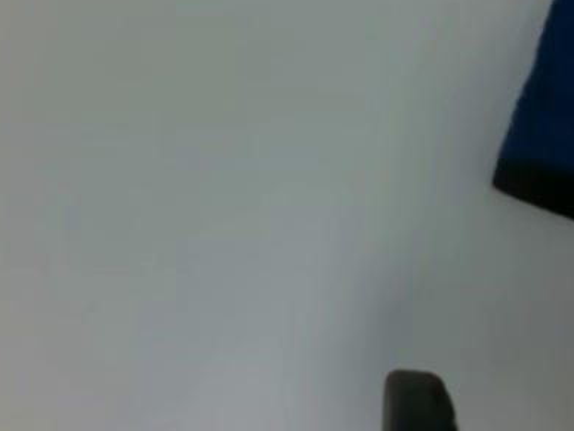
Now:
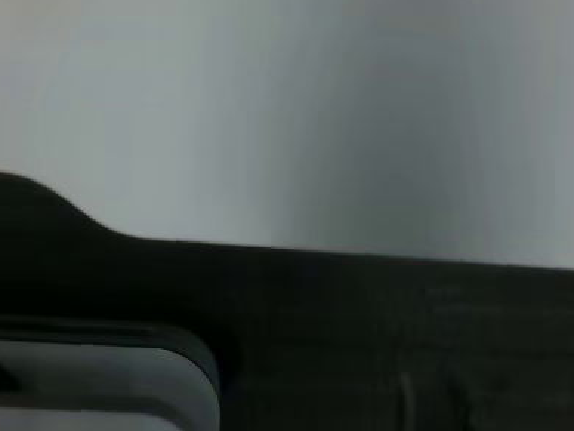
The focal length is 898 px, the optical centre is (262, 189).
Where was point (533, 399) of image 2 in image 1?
out of view
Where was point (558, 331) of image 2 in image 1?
out of view
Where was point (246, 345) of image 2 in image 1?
out of view
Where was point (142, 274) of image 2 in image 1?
out of view
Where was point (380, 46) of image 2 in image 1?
out of view
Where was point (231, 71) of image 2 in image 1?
out of view
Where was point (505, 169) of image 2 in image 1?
out of view
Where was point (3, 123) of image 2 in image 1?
out of view
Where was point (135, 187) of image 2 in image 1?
out of view
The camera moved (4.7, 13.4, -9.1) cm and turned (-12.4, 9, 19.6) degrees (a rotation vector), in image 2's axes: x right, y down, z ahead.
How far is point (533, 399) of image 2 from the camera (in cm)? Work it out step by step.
Match in image 1: out of view, so can't triangulate
Depth by eye: about 112.5 cm
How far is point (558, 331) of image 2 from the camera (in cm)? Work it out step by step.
Match in image 1: out of view, so can't triangulate
Depth by eye: about 109.9 cm
